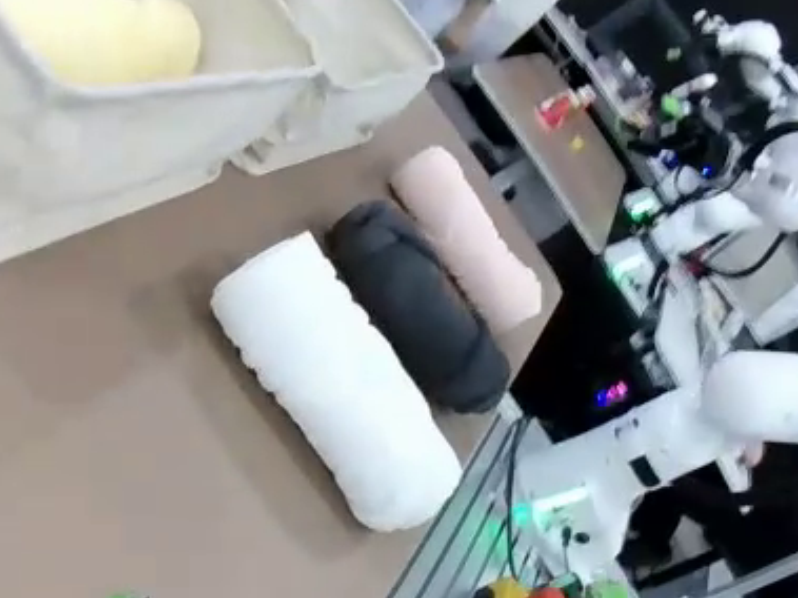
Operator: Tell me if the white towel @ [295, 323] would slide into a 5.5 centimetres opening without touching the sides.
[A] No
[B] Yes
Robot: A
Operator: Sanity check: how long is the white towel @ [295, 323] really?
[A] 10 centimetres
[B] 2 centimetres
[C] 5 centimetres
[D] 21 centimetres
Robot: D
